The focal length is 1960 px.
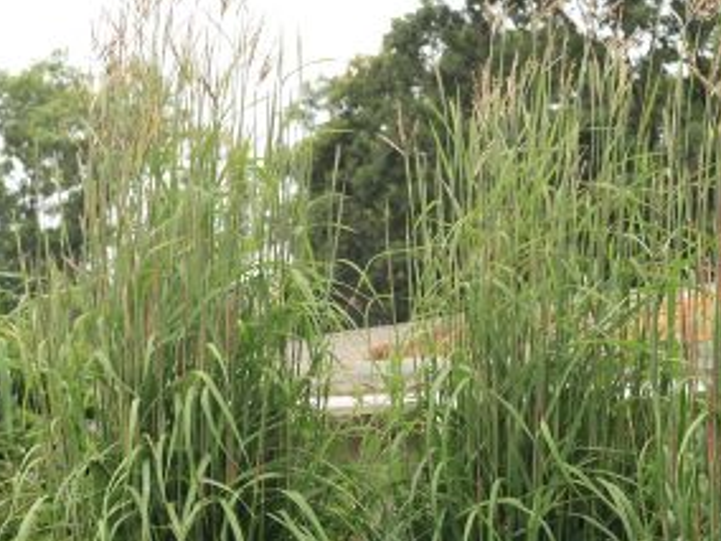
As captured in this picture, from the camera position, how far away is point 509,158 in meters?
3.72

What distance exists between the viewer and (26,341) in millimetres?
4377

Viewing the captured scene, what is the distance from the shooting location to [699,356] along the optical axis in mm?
3436

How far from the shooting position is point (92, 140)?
3904mm

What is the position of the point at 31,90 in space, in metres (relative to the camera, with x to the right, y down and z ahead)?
(-5.51, -3.02, 33.00)

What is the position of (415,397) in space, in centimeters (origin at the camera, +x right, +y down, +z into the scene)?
(11, 25, 388)

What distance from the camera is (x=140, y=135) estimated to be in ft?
12.6

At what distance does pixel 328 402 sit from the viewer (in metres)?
3.93

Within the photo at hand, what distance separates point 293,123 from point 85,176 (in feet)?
1.49

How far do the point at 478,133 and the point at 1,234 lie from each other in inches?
977

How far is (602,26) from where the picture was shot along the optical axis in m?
4.16

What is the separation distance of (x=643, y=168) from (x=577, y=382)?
18.8 inches

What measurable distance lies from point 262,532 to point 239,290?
0.48 metres

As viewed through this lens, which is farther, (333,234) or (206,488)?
(333,234)

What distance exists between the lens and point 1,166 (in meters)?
32.3

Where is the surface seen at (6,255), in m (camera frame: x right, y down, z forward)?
(-4.48, -0.19, 24.82)

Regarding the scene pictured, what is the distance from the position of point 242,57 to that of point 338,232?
0.46 metres

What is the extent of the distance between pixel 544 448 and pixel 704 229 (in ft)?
1.60

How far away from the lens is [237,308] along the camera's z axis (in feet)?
12.2
